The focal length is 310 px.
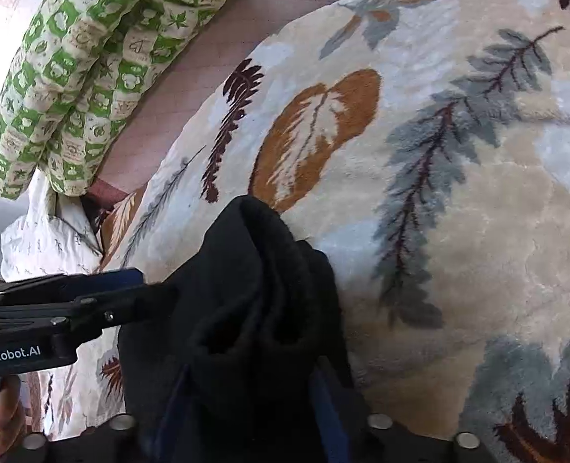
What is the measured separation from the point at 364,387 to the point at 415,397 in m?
0.027

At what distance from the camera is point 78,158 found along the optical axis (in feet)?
1.271

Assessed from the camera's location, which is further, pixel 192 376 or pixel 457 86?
pixel 457 86

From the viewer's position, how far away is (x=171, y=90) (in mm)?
397

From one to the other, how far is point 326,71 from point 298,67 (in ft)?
0.170

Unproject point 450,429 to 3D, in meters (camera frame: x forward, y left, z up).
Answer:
(0.098, -0.074, -0.079)

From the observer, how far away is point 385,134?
18.8 cm

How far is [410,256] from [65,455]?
162 mm

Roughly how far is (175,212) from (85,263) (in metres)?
0.261

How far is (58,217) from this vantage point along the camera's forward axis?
464 millimetres

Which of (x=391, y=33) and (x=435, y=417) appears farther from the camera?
(x=391, y=33)

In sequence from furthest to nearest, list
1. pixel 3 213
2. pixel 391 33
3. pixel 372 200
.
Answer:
1. pixel 3 213
2. pixel 391 33
3. pixel 372 200

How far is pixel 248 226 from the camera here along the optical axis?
5.93 inches

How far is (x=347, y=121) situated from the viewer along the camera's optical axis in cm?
21.7

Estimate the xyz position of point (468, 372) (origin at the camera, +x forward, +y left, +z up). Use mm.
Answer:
(105, -80, -55)

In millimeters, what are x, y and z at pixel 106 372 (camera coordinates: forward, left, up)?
(326, 232, -180)

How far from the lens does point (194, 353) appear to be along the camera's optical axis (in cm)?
9.9

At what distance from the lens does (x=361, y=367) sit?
0.139 meters

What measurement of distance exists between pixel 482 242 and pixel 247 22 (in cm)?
38.0

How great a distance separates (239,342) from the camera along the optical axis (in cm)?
10.7

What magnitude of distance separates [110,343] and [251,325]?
0.340 m

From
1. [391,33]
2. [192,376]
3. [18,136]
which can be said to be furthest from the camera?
[18,136]

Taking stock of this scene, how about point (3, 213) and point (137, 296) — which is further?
point (3, 213)
